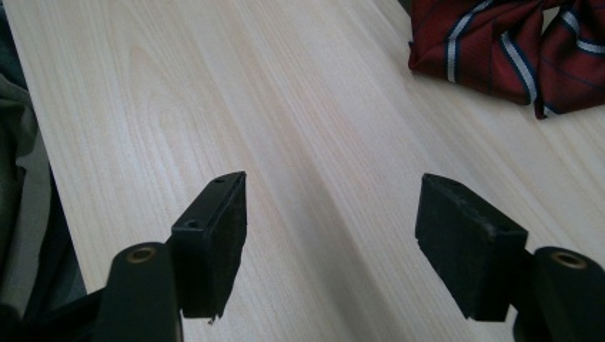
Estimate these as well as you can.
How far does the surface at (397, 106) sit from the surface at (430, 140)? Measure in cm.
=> approx 2.6 cm
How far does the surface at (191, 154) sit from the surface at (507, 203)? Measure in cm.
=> approx 16.9 cm
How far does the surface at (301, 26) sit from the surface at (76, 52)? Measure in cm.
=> approx 14.5 cm
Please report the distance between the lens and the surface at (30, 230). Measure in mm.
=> The depth is 228 mm.
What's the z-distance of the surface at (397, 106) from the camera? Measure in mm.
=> Maybe 174 mm.
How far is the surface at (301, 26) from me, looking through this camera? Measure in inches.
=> About 7.5 in from the camera.
